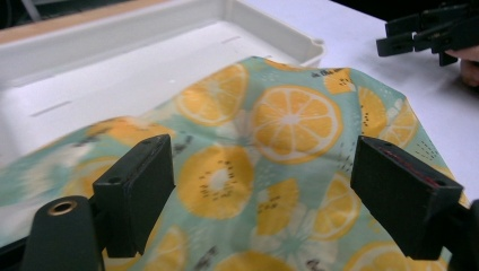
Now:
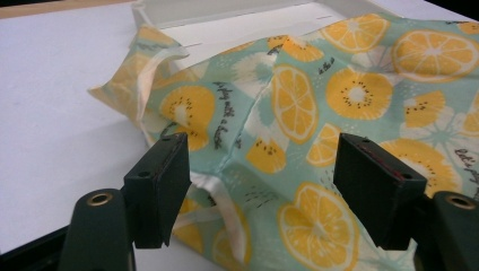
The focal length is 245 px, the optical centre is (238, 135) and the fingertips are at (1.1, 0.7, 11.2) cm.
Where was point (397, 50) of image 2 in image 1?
[254, 116]
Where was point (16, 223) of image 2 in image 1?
out of view
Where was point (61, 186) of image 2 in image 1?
out of view
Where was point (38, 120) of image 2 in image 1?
out of view
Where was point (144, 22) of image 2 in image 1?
out of view
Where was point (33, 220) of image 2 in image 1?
out of view
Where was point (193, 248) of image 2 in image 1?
out of view
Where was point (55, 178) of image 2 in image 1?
out of view
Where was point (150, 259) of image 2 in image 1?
out of view
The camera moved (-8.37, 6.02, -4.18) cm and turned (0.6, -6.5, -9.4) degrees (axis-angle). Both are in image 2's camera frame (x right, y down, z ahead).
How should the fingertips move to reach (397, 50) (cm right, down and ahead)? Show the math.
Same point in image 1: (254, 116)
Lens distortion: small
Without the rotation = (254, 116) rotated by (-0.6, 6.5, 9.4) degrees = (285, 124)
Disparity in x = 285 − 397 = -112 px
Pixels from centre = 285 − 238 = 47 px
Depth = (focal length × move right − pixels from centre × move ahead) ÷ disparity = (245 × (-8.37) − 47 × (-4.18)) ÷ (-112) = (-2050.65 − (-196.46)) ÷ (-112) = -1854.19 ÷ (-112) = 16.6 cm
Right of the camera = (x − centre x) × depth ÷ focal length = (397 − 238) × 16.6 ÷ 245 = 10.8 cm
Down from the camera = (y − centre y) × depth ÷ focal length = (50 − 135) × 16.6 ÷ 245 = -5.8 cm
From the fingertips = (right, down, depth) − fingertips = (10.8, -5.8, 16.6) − (1.1, 0.7, 11.2) = (9.7, -6.5, 5.4) cm
If I closed now, would that point be between the fingertips? no
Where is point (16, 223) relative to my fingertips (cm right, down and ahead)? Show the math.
Same point in image 1: out of view, so can't triangulate
Estimated depth ≈ 15.4 cm
Right of the camera ≈ -14.1 cm
Down from the camera ≈ 5.6 cm
From the fingertips = (right, down, depth) − fingertips = (-14.1, 5.6, 15.4) − (1.1, 0.7, 11.2) = (-15.2, 4.9, 4.2) cm
If I closed now, would that point be between the fingertips? no
